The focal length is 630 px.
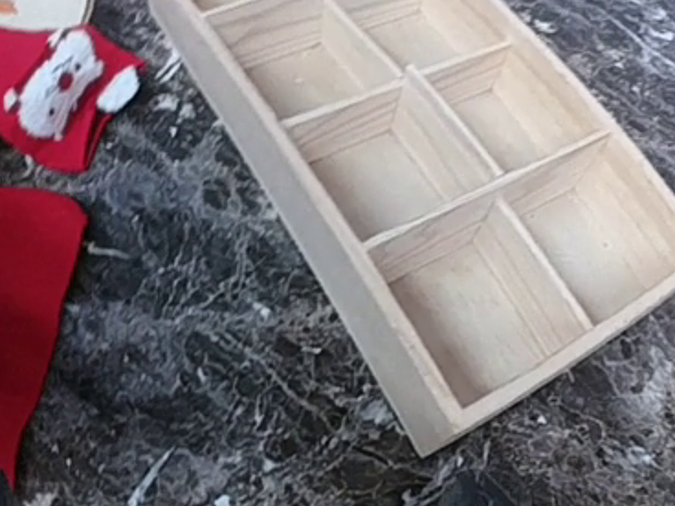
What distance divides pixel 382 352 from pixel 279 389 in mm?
50

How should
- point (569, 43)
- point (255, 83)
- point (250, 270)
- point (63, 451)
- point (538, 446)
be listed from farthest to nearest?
point (569, 43) > point (255, 83) > point (250, 270) > point (538, 446) > point (63, 451)

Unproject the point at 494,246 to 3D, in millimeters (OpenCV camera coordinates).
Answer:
(74, -3, 291)

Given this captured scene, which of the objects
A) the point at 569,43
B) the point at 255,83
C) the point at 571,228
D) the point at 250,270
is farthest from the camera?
the point at 569,43

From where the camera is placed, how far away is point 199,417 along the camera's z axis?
0.844 feet

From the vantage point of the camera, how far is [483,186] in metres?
0.26

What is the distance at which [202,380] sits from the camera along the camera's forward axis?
0.871 feet

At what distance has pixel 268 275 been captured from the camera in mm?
292

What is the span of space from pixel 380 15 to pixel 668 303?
9.17 inches

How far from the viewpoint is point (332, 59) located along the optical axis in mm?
355

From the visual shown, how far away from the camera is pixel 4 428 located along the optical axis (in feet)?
0.78

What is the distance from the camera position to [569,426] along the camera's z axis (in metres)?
0.27

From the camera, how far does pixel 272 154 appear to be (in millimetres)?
277

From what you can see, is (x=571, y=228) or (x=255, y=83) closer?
(x=571, y=228)

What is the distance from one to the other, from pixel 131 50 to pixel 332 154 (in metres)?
0.14

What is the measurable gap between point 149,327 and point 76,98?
13.8 centimetres

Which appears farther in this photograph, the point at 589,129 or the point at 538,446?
the point at 589,129

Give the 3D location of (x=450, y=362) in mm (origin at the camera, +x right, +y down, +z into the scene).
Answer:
(52, 48, 279)

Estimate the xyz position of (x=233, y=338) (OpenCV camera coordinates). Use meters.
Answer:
(-0.046, 0.038, 0.276)

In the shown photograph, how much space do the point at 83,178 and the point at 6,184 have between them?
0.04 meters

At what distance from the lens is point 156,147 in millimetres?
321

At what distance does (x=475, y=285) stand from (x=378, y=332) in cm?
7.4

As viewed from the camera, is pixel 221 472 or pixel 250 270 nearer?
pixel 221 472
